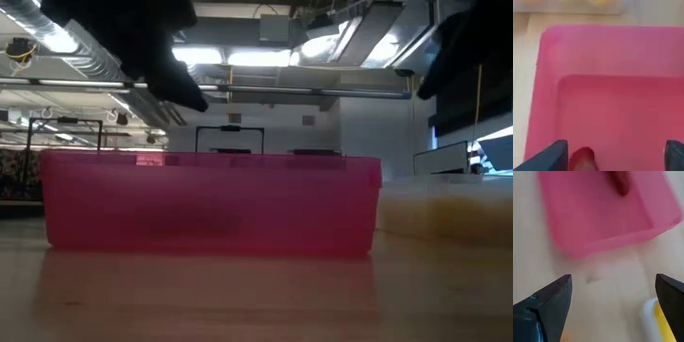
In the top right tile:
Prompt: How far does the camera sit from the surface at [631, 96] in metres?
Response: roughly 0.296 meters

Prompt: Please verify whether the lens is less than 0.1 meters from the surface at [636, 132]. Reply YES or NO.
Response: NO

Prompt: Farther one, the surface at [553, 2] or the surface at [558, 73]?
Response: the surface at [553, 2]

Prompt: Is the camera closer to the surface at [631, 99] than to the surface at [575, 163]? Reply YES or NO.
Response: NO

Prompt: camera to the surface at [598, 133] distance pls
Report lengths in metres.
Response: roughly 0.269 meters

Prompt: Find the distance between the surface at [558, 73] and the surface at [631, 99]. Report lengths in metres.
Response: roughly 0.085 meters

